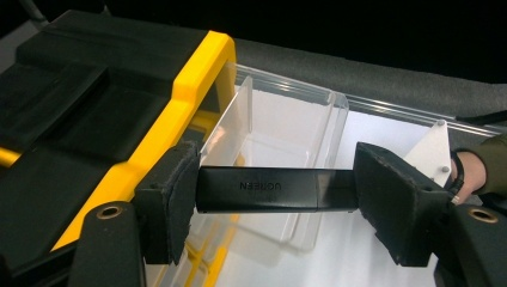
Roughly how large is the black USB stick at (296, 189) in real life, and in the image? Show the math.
Real span ≈ 5.4 cm
Endpoints: (196, 189), (354, 189)
Span in pixels = 354 − 196 = 158 px
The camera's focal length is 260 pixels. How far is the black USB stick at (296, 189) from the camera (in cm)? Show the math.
Depth = focal length × real span / span in pixels = 260 × 5.4 / 158 = 8.9 cm
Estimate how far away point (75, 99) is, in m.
0.16
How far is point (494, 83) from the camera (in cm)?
131.2
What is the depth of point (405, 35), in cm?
120.5
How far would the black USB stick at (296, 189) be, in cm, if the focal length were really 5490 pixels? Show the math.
Depth = focal length × real span / span in pixels = 5490 × 5.4 / 158 = 187.6 cm
